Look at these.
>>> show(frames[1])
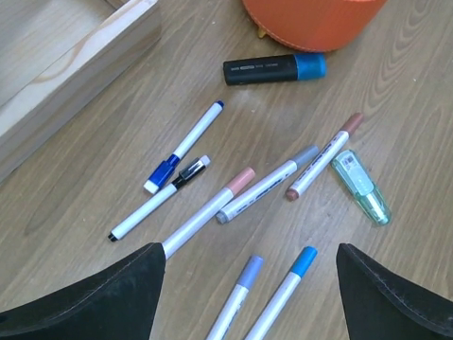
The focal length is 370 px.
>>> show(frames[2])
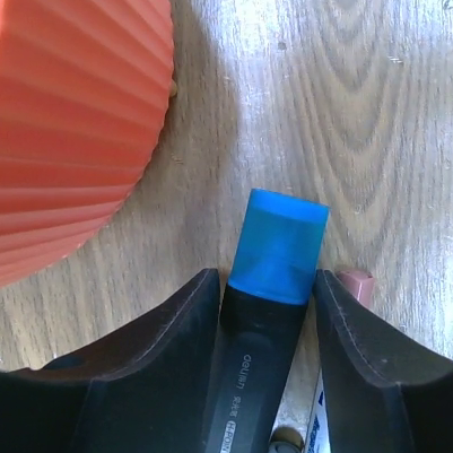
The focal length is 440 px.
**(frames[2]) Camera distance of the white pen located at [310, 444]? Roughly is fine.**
6 inches

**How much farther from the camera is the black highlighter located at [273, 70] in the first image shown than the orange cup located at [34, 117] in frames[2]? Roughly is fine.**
12 inches

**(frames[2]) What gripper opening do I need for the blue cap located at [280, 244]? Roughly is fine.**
1 inch

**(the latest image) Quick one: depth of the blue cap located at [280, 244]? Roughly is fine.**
5 inches

